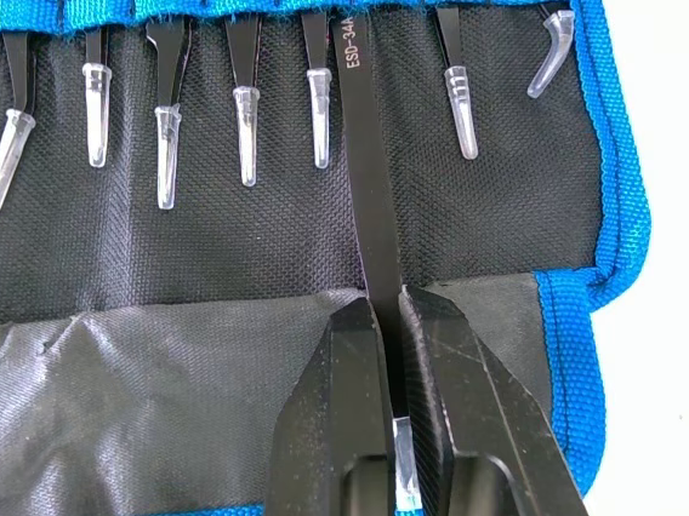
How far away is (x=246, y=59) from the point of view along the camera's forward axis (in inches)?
4.72

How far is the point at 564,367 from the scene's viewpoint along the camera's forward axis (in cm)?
10.6

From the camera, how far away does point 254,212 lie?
0.12 m

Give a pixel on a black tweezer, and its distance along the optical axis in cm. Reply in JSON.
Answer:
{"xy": [365, 181], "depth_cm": 11.0}

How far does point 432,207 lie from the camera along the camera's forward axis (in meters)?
0.12

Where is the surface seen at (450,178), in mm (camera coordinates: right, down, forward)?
(26, -20, 118)

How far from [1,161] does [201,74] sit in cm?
5.3

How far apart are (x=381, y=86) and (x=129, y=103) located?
0.06m

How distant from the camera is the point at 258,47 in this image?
0.12 m

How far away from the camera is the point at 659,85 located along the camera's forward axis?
13.0 cm

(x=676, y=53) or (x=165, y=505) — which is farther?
(x=676, y=53)

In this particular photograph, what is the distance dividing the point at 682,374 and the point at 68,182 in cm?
16.0

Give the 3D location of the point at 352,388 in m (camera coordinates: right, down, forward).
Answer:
(0.001, 0.018, 0.066)

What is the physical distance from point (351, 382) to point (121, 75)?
101 mm

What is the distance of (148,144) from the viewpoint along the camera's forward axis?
117 mm

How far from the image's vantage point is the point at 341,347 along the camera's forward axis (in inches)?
2.93
